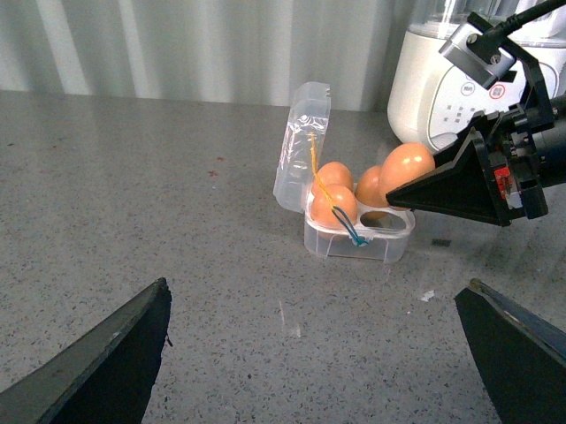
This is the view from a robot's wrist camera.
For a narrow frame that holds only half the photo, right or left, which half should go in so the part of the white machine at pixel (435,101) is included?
right

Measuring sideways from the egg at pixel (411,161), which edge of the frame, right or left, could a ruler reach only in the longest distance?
left

